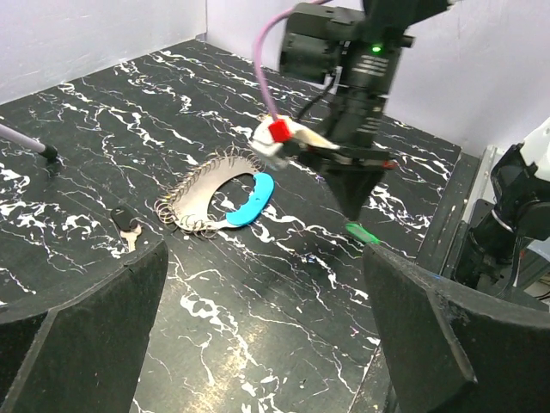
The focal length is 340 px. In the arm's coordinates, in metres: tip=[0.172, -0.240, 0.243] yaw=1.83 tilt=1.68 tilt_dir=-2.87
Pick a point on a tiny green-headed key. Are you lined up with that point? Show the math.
Tiny green-headed key: pixel (361, 233)
Going straight down, the gripper lands at: (233, 407)
Offset right in the image: about 0.160 m
Offset up in the image: about 0.219 m
Image right, in the arm's axes = (cos(yaw), sin(yaw)) = (cos(1.83), sin(1.83)) = (-0.256, 0.967)
Image up, in the arm's axes = (-sin(yaw), cos(yaw)) = (-0.967, -0.256)
Move = offset right * image right + offset up * image up = 0.160 * (-0.256, 0.967) + 0.219 * (-0.967, -0.256) = (-0.253, 0.099) m
New position = tip + move = (0.172, -0.240) + (-0.253, 0.099) = (-0.081, -0.141) m
Distance to move = sqrt((-0.253)^2 + 0.099^2) = 0.272 m
Lined up (within 0.02 m)? 0.272 >= 0.02, so no
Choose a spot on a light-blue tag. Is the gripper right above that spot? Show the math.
Light-blue tag: pixel (253, 200)
Going straight down, the gripper lands at: (233, 407)
Offset right in the image: about 0.009 m
Offset up in the image: about 0.263 m
Image right, in the arm's axes = (cos(yaw), sin(yaw)) = (cos(1.83), sin(1.83)) = (-0.256, 0.967)
Image up, in the arm's axes = (-sin(yaw), cos(yaw)) = (-0.967, -0.256)
Move = offset right * image right + offset up * image up = 0.009 * (-0.256, 0.967) + 0.263 * (-0.967, -0.256) = (-0.257, -0.059) m
New position = tip + move = (0.172, -0.240) + (-0.257, -0.059) = (-0.085, -0.299) m
Distance to move = sqrt((-0.257)^2 + (-0.059)^2) = 0.264 m
Lined up (within 0.02 m)? 0.264 >= 0.02, so no
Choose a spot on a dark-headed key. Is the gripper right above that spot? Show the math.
Dark-headed key: pixel (130, 229)
Going straight down, the gripper lands at: (233, 407)
Offset right in the image: about -0.145 m
Offset up in the image: about 0.194 m
Image right, in the arm's axes = (cos(yaw), sin(yaw)) = (cos(1.83), sin(1.83)) = (-0.256, 0.967)
Image up, in the arm's axes = (-sin(yaw), cos(yaw)) = (-0.967, -0.256)
Move = offset right * image right + offset up * image up = -0.145 * (-0.256, 0.967) + 0.194 * (-0.967, -0.256) = (-0.150, -0.190) m
New position = tip + move = (0.172, -0.240) + (-0.150, -0.190) = (0.022, -0.430) m
Distance to move = sqrt((-0.150)^2 + (-0.190)^2) = 0.242 m
Lined up (within 0.02 m)? 0.242 >= 0.02, so no
